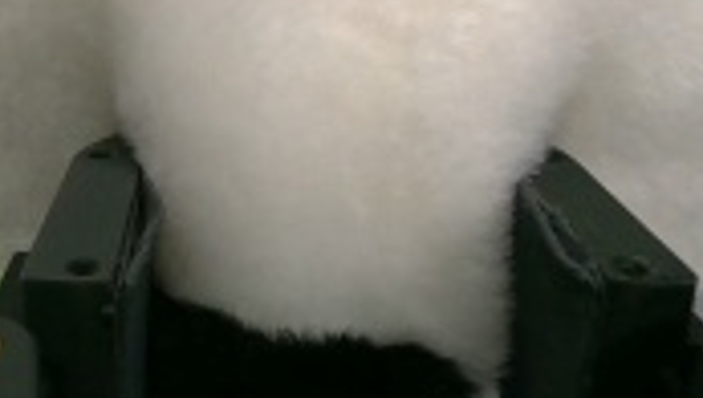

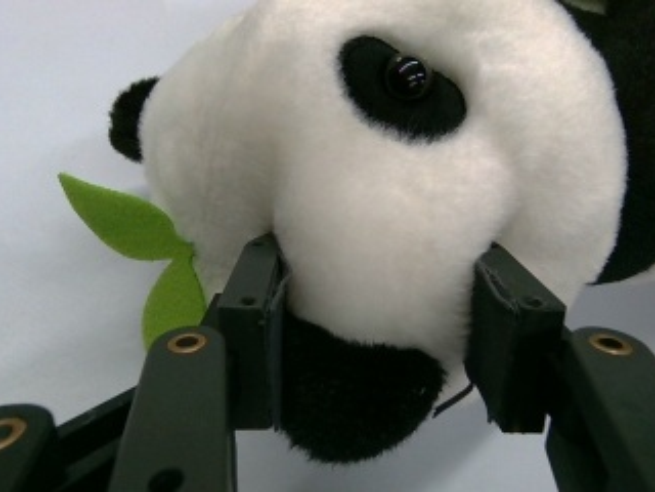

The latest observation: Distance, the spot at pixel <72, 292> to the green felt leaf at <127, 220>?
1.3 inches
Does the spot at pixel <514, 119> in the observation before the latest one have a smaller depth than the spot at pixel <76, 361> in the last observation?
Yes
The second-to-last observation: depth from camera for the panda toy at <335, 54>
4.0 inches
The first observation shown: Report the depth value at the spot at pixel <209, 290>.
4.2 inches
